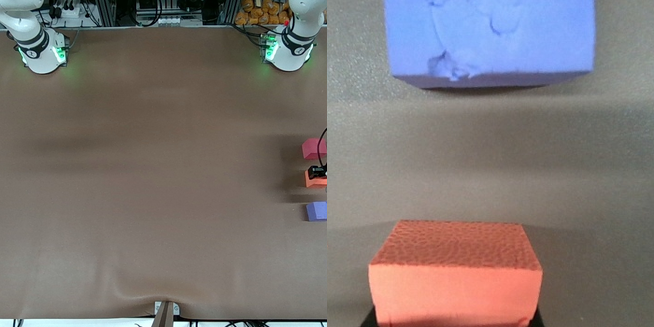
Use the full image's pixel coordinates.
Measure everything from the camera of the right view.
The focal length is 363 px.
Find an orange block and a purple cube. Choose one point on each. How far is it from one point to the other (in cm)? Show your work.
Orange block: at (456, 274), depth ~ 12.8 cm
Purple cube: at (492, 17), depth ~ 10.5 cm
Difference in the image plane ~ 8.1 cm
Depth difference = 12.8 - 10.5 = 2.3 cm
Total distance = sqrt(difference in the image plane**2 + depth difference**2) = sqrt(8.1**2 + 2.3**2) = 8.4 cm
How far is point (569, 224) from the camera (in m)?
0.179
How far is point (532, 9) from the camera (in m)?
0.105
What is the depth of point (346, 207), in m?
0.175
